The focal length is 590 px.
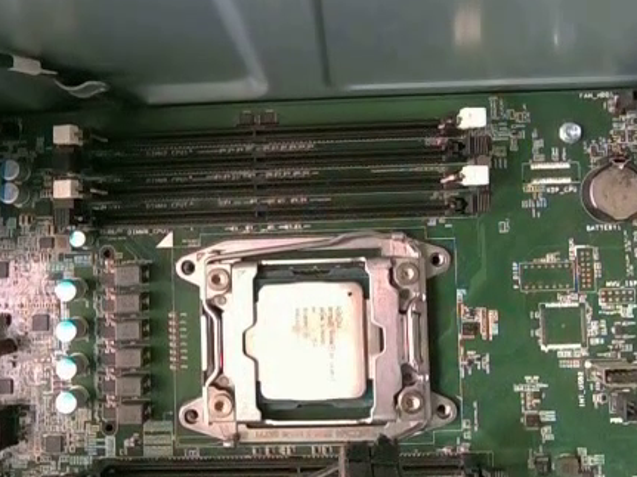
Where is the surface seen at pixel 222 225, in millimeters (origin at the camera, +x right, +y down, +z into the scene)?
(-37, -5, 225)

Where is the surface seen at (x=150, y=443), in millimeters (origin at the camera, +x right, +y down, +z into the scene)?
(-64, 78, 223)

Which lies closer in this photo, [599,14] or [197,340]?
[599,14]

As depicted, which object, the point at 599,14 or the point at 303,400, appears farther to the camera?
the point at 303,400

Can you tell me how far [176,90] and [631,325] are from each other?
0.19m

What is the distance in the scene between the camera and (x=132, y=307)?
21.8 centimetres

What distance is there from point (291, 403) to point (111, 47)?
5.39 inches

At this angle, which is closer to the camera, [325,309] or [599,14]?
[599,14]

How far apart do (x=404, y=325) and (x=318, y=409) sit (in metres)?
0.04

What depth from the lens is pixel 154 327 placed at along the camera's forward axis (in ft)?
0.74

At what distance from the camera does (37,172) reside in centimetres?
22.9

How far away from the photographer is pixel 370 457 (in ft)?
0.47

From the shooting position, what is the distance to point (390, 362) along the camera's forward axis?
0.695 ft

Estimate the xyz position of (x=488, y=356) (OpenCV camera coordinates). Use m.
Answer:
(0.063, 0.044, 0.218)

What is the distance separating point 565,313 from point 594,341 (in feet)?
0.05

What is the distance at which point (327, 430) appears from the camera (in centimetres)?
21.8

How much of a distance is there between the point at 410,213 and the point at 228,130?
0.08 metres

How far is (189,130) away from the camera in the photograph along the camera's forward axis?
227 mm

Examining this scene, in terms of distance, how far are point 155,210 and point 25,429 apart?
98 millimetres

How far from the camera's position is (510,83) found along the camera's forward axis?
0.700 feet

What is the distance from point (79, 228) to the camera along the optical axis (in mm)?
224
